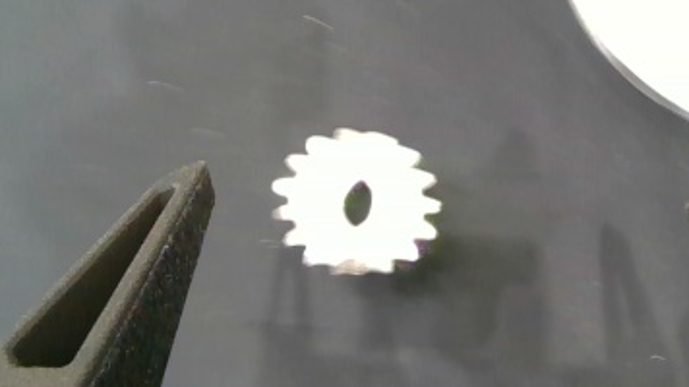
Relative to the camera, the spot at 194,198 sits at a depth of 11.5 centimeters.
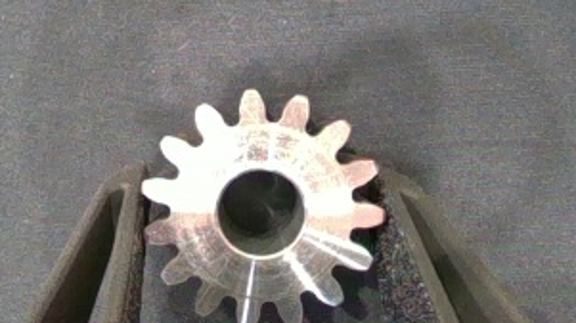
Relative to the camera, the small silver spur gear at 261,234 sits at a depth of 11.9 centimeters.
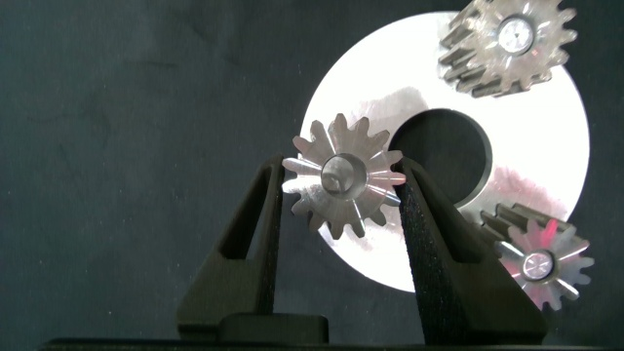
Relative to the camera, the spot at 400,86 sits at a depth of 15.2 centimeters.
